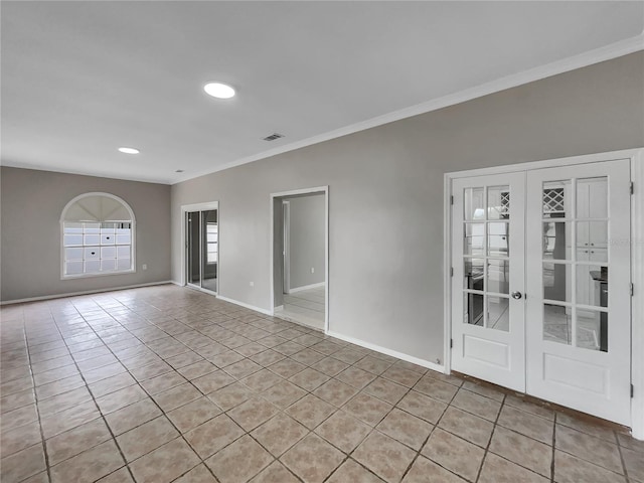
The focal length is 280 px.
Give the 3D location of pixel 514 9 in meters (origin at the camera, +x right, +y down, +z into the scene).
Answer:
(1.16, -1.40, 1.69)

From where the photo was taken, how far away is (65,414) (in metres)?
2.25

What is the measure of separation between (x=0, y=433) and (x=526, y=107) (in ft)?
15.7

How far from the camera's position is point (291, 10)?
1.68 meters

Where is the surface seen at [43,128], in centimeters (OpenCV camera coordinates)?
(-351, -143, 355)

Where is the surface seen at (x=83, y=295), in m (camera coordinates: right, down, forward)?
(-5.35, 1.20, 6.30)

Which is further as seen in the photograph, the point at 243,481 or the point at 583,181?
the point at 583,181

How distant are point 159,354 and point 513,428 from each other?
11.6 feet

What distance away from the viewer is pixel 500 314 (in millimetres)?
2592

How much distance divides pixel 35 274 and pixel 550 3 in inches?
337

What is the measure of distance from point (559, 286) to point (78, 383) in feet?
14.4

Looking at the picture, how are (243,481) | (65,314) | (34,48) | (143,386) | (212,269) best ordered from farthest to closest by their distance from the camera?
(212,269), (65,314), (143,386), (34,48), (243,481)

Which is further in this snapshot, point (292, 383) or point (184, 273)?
point (184, 273)

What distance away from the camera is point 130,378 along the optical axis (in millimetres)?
2768

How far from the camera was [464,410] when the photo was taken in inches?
90.2

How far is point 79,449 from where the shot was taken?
74.0 inches

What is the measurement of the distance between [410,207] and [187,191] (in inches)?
231

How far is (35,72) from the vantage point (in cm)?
231

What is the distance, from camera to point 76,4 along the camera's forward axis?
1638mm

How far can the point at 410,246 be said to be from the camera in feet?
10.1

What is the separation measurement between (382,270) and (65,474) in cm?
297

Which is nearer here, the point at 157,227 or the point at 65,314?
the point at 65,314

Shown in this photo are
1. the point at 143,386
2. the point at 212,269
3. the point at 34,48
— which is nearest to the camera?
the point at 34,48
